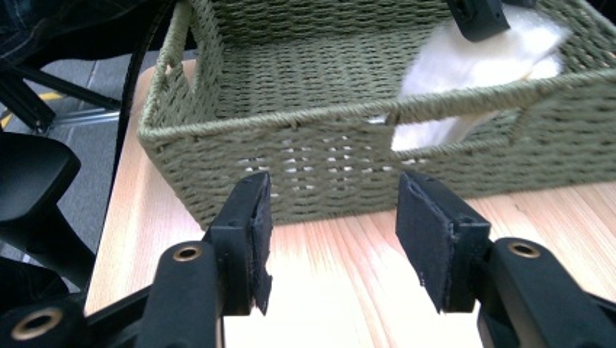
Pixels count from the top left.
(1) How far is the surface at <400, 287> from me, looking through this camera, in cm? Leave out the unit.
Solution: 23.2
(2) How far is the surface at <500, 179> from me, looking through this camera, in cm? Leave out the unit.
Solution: 25.0
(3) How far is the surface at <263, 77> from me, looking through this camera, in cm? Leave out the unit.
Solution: 37.4
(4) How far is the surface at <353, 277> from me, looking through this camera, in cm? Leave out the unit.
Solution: 23.8
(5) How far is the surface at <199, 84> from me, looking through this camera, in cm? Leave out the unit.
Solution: 28.3
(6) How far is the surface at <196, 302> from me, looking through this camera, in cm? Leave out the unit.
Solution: 5.5
